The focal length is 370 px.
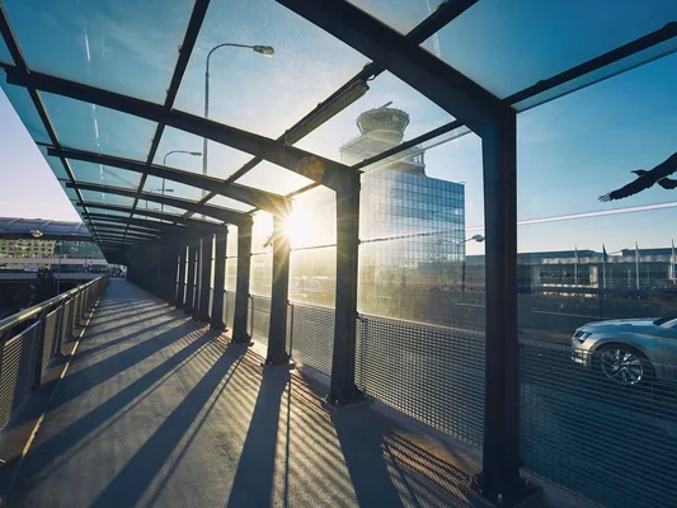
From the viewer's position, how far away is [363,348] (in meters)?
4.88

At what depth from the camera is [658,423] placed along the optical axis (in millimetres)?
2446

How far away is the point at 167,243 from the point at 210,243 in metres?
7.82

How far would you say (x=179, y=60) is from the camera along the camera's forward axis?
3.03m

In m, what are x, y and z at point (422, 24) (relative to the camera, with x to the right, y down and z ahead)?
(0.55, -1.51, 2.43)

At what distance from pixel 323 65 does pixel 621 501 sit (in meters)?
3.85

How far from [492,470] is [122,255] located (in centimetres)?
5097

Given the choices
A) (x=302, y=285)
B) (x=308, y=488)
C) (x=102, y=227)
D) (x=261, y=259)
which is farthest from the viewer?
(x=102, y=227)

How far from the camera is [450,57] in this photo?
8.93 ft

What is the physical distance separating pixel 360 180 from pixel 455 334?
2.56 metres

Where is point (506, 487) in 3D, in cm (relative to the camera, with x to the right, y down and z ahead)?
(131, 183, 291)

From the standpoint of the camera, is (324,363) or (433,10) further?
(324,363)

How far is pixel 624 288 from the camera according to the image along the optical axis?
6123 millimetres

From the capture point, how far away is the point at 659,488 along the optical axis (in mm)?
2434

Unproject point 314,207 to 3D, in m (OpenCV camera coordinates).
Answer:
(-0.46, -0.87, 6.85)

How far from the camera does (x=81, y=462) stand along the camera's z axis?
317cm

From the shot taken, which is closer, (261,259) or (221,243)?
(261,259)

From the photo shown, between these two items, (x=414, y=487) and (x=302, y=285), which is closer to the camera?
(x=414, y=487)

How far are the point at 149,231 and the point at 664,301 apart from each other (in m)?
18.3

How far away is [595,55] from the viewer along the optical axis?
246 cm

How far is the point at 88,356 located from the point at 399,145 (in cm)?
703

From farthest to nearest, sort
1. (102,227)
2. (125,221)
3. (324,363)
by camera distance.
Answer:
1. (102,227)
2. (125,221)
3. (324,363)

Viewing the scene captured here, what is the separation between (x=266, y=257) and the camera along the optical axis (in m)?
8.58
